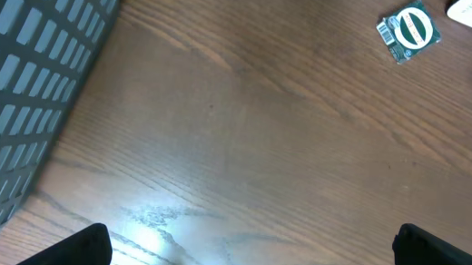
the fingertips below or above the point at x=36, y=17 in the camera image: Below.
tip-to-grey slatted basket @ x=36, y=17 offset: Left 15.5 cm / up 5.7 cm / forward 15.9 cm.
